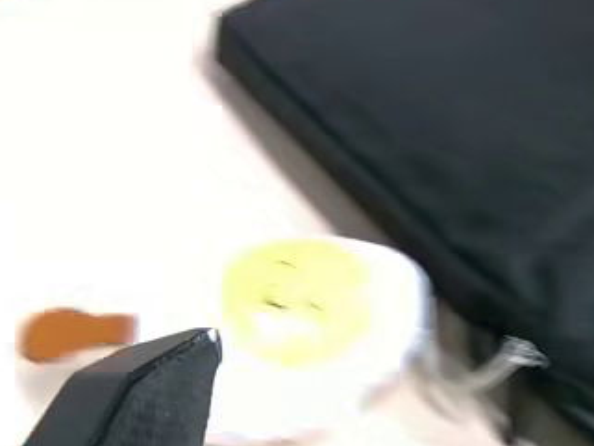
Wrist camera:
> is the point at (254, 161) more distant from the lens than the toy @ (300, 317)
Yes
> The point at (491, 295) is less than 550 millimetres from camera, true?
Yes
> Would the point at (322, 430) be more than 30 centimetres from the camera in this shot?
No
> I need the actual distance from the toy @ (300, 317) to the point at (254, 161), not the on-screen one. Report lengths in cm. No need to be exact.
I get 12 centimetres.
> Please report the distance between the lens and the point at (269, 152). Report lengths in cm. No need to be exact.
34 centimetres or so.
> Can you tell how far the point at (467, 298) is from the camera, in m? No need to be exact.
0.24 metres or so.
